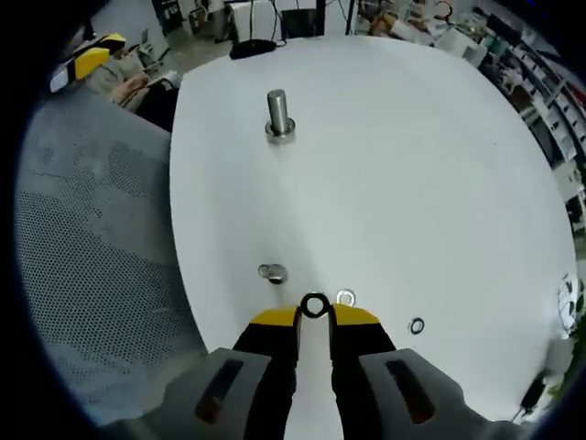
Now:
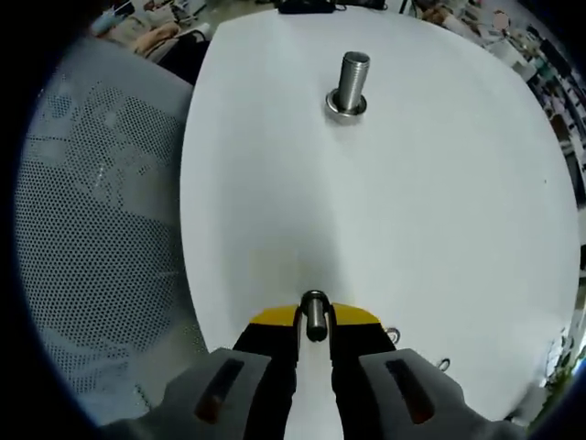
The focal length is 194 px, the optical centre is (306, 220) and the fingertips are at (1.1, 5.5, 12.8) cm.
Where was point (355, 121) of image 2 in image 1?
[291, 140]
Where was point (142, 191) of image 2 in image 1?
[136, 232]
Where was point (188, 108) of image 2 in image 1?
[169, 152]
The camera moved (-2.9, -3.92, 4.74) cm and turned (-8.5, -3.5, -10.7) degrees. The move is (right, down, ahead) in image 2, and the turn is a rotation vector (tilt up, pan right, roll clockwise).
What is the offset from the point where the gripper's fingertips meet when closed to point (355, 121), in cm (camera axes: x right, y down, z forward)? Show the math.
Same point in image 1: (291, 140)
Lens distortion: too large to triangulate
Depth by eye ~ 16.1 cm
Right of the camera ~ 4.6 cm
Down from the camera ~ -9.2 cm
Offset = (right, down, depth) - fingertips = (4.6, -9.2, 16.1) - (1.1, 5.5, 12.8) = (3.5, -14.7, 3.3) cm
If I closed now, would that point be between the fingertips? no
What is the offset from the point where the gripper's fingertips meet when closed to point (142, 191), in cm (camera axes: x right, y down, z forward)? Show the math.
Same point in image 1: (136, 232)
Lens distortion: too large to triangulate
Depth by eye ~ 14.1 cm
Right of the camera ~ -16.5 cm
Down from the camera ~ -2.9 cm
Offset = (right, down, depth) - fingertips = (-16.5, -2.9, 14.1) - (1.1, 5.5, 12.8) = (-17.6, -8.4, 1.3) cm
If I closed now, would that point be between the fingertips? no
